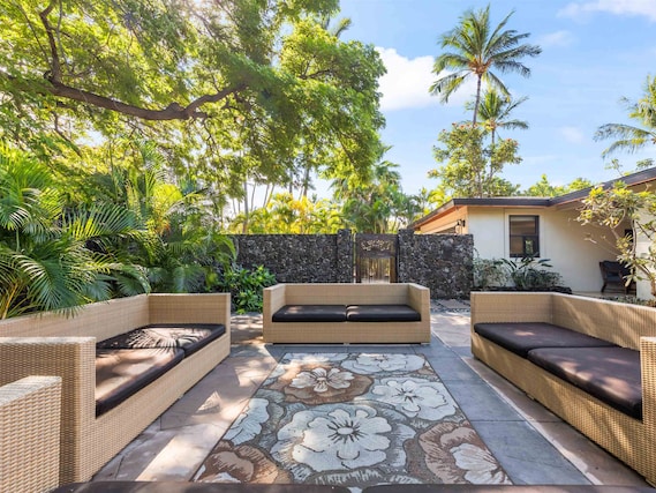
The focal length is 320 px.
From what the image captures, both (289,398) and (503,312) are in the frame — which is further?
(503,312)

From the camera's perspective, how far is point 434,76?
15.8m

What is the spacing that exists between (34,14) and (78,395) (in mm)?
6863

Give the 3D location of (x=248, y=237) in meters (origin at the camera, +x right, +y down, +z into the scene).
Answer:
(-2.13, -0.24, 8.79)

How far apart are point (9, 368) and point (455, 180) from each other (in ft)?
60.6

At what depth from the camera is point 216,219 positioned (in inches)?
250

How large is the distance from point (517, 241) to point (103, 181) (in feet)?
33.9

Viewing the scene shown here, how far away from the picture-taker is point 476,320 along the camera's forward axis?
348 cm

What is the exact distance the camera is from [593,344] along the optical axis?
98.4 inches

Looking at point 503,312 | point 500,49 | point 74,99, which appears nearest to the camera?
point 503,312

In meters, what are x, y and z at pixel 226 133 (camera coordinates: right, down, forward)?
(-2.52, -2.82, 8.16)

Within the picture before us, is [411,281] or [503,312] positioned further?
[411,281]

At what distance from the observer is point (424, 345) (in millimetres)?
4148

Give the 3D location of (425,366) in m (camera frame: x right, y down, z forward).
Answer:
(1.04, 1.27, 3.37)

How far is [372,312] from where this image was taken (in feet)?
13.8

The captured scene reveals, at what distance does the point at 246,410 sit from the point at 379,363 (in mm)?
1579

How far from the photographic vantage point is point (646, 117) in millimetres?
15997

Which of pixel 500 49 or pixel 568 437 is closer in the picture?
pixel 568 437

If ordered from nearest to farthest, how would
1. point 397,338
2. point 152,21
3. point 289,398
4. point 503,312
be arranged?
point 289,398 → point 503,312 → point 397,338 → point 152,21

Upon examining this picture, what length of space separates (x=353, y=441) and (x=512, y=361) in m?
1.67

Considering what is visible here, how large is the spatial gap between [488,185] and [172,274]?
54.2ft

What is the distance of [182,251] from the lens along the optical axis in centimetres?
547

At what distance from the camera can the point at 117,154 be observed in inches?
310
